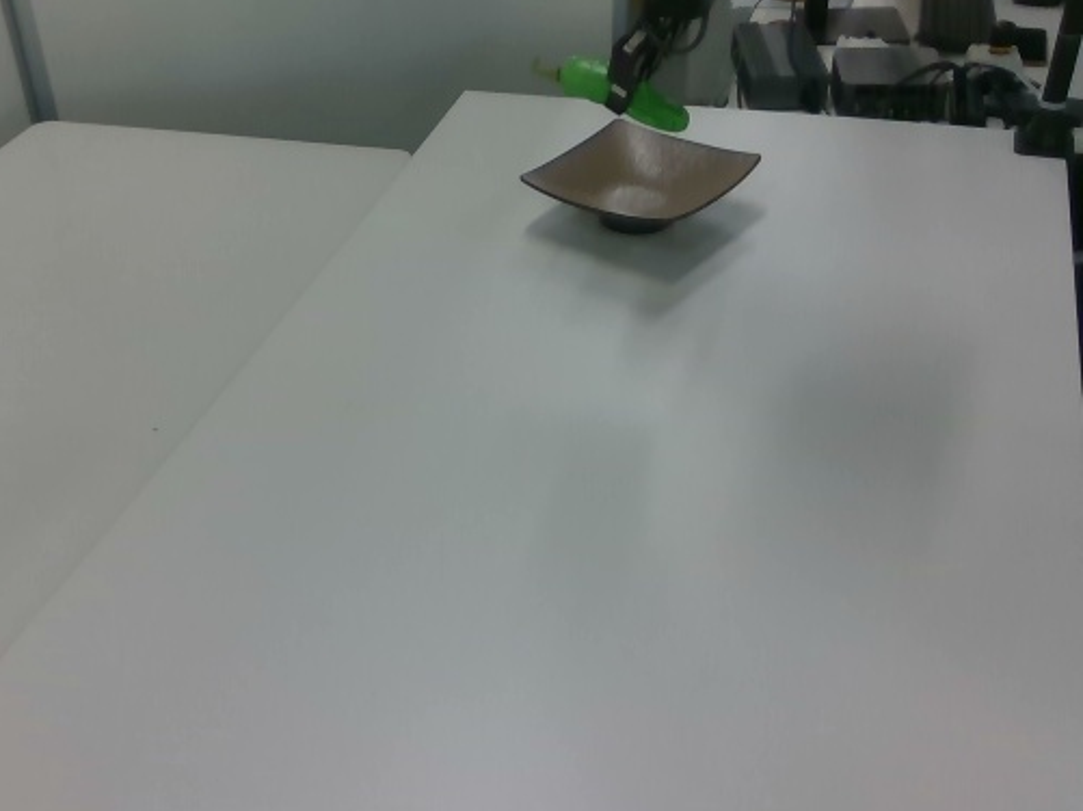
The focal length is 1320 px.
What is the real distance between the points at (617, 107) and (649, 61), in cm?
6.3
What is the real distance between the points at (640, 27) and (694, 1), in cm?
5.7
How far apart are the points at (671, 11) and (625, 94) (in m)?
0.108
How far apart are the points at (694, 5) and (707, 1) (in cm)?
1.4
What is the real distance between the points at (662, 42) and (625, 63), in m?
0.042
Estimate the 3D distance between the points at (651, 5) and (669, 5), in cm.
1.8
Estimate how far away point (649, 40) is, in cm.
126.1
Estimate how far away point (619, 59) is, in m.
1.271
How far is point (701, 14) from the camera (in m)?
1.245
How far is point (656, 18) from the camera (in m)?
1.247
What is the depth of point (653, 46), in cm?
128.0
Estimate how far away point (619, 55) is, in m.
1.265
